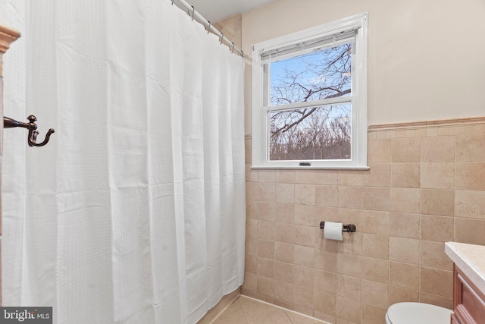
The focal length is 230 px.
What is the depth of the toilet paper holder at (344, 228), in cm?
160.5
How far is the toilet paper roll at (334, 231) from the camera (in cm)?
160.1
